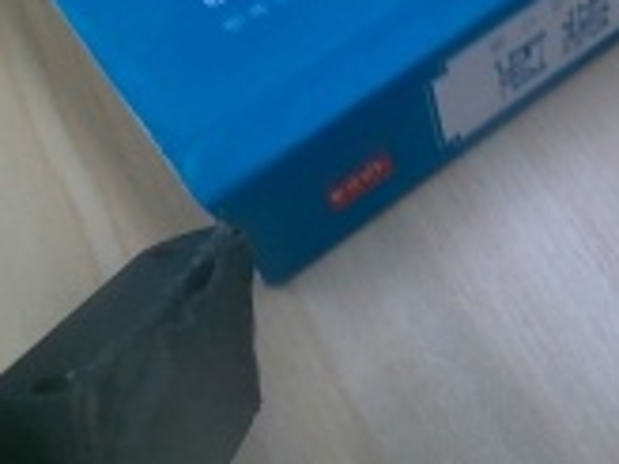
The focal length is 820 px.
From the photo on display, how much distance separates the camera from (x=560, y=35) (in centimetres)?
12.3

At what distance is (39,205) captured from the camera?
153 millimetres

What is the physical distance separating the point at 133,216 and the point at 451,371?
0.06 m

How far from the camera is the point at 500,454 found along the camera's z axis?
112 mm

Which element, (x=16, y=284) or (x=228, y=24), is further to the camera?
(x=16, y=284)

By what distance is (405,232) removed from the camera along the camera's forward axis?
131mm

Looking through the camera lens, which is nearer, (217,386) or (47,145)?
(217,386)

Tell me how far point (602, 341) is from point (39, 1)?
0.13 meters

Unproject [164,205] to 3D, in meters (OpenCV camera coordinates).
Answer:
(-0.023, -0.005, 0.146)

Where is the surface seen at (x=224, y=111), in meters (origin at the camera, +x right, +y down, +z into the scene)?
(-0.010, -0.016, 0.112)

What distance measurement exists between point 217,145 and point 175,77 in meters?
0.01

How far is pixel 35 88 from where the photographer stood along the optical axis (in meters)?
0.17

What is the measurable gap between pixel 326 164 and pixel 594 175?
45 mm

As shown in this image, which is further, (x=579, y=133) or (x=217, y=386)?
(x=579, y=133)

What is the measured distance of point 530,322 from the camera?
0.12 metres

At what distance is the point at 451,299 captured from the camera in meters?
0.12

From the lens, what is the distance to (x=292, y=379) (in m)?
0.13

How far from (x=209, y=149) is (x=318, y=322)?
34 millimetres

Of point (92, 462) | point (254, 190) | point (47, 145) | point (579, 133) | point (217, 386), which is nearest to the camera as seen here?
point (92, 462)

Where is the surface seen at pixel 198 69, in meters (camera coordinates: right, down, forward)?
(-0.014, -0.022, 0.115)

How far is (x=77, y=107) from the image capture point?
0.16 metres

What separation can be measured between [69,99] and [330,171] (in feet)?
0.22

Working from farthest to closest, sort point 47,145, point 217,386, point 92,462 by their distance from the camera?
point 47,145 > point 217,386 > point 92,462
